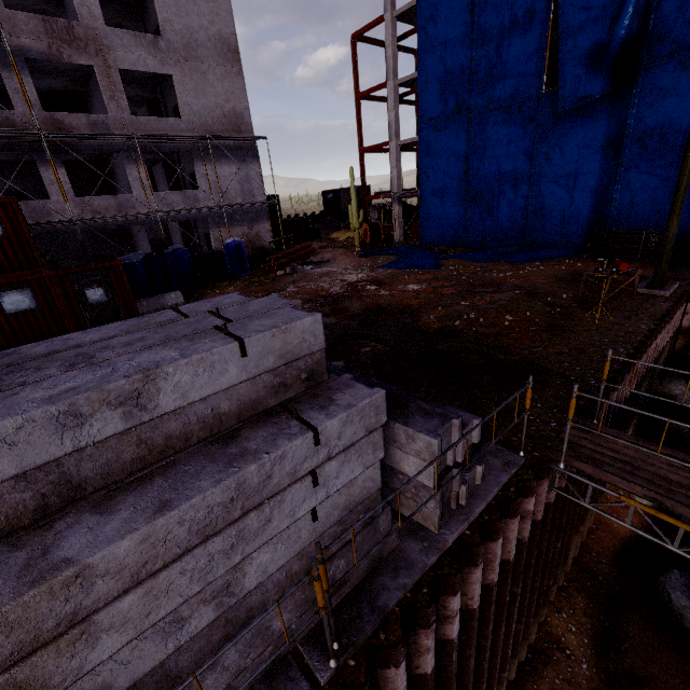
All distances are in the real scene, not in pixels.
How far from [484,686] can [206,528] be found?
6.89 m

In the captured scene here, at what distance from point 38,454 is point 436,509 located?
12.8 ft

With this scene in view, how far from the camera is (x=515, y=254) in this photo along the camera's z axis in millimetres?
18750

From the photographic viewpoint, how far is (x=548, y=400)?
6.86 m

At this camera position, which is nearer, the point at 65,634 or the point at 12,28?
the point at 65,634

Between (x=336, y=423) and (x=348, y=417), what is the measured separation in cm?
14

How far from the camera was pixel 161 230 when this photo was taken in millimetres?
21969

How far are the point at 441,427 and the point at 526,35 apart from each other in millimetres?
23055

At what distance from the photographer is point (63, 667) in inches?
80.0

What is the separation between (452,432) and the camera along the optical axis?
418cm

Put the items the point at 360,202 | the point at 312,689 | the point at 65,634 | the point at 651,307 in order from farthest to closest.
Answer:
the point at 360,202 > the point at 651,307 > the point at 312,689 > the point at 65,634

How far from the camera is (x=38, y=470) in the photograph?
225 cm

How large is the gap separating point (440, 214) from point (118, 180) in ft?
75.6

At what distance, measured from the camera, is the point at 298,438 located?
2859 millimetres

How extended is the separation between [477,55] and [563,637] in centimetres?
2612

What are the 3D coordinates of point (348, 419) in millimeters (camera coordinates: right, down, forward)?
(35, 690, 3178)

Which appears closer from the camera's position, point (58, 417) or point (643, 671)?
point (58, 417)

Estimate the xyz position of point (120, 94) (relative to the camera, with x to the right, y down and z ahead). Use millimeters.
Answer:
(-12461, -13896, 19125)

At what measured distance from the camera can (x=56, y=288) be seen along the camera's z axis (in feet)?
43.2

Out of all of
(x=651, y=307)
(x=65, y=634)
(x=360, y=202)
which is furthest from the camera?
(x=360, y=202)

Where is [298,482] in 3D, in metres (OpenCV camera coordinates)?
(-0.40, 1.16, 2.91)

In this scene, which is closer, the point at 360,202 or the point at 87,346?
the point at 87,346

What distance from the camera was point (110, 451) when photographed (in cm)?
250
